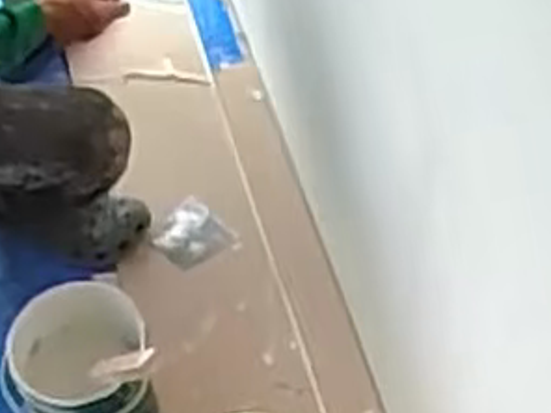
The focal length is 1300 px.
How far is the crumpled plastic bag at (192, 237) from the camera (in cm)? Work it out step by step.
Edges: (167, 260), (215, 214)
Real span ≈ 9.5 cm
Span in pixels = √((215 - 167)² + (260 - 214)²) = 66 px
Depth = focal length × real span / span in pixels = 1300 × 9.5 / 66 = 187.1 cm
